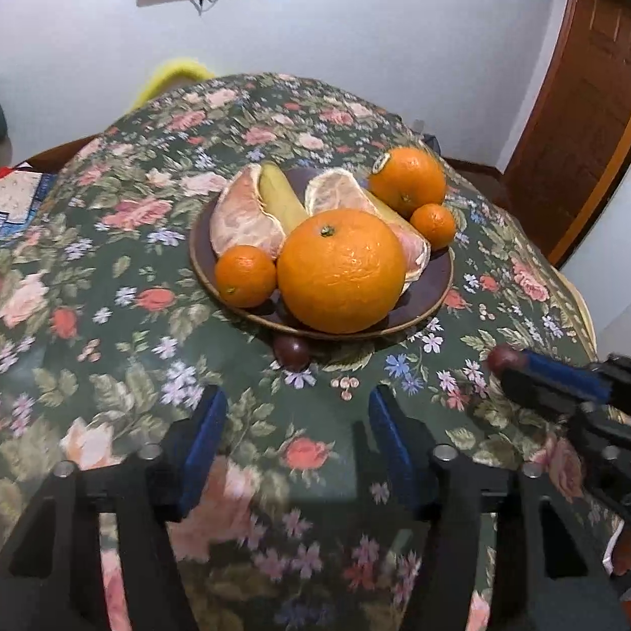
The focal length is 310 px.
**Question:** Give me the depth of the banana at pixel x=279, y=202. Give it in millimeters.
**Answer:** Roughly 204 millimeters from the viewpoint.

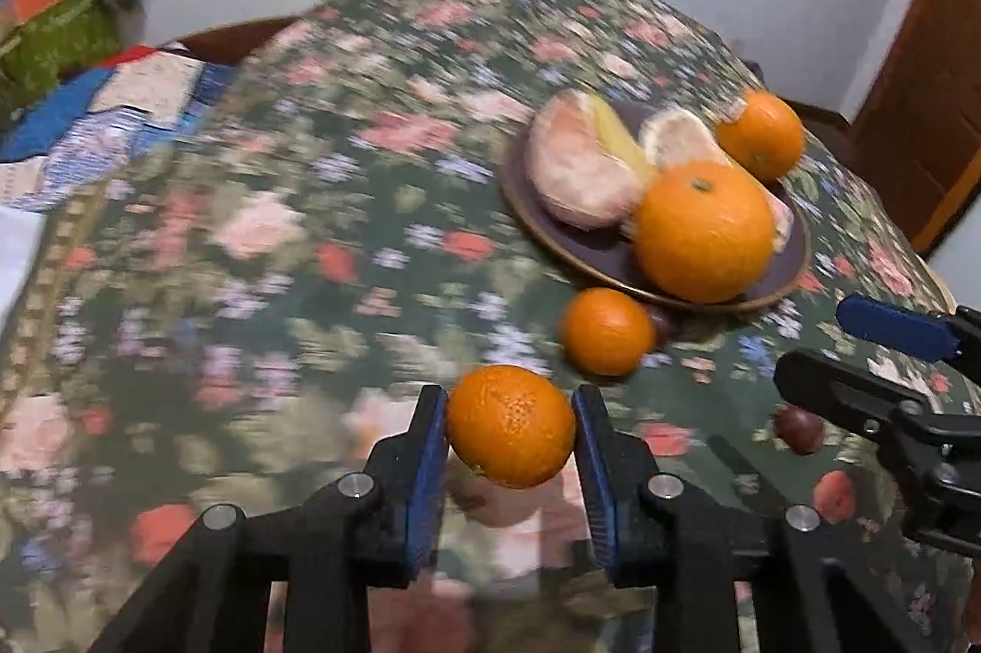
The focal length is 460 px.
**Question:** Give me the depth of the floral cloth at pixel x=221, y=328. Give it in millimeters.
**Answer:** Roughly 156 millimeters from the viewpoint.

